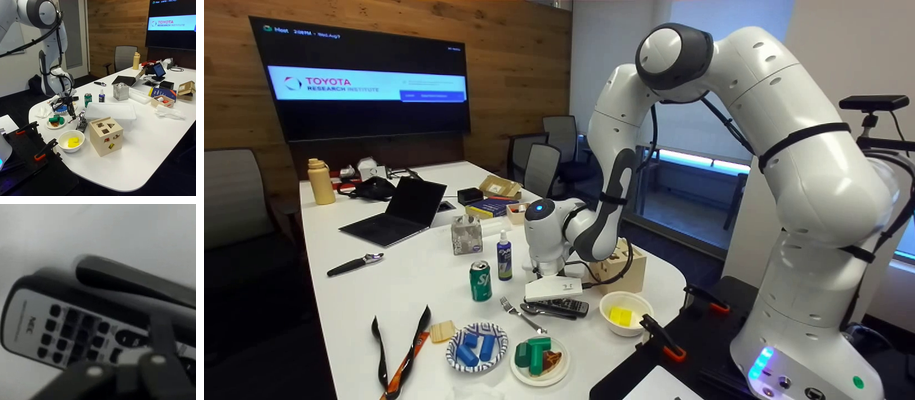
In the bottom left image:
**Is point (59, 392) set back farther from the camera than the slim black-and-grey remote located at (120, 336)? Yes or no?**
No

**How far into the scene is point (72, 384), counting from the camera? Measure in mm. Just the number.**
114

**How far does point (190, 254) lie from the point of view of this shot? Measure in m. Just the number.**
0.209

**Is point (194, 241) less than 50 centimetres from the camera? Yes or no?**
Yes

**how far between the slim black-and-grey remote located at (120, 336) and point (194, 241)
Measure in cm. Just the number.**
5.8

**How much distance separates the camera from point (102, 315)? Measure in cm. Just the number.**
20.5

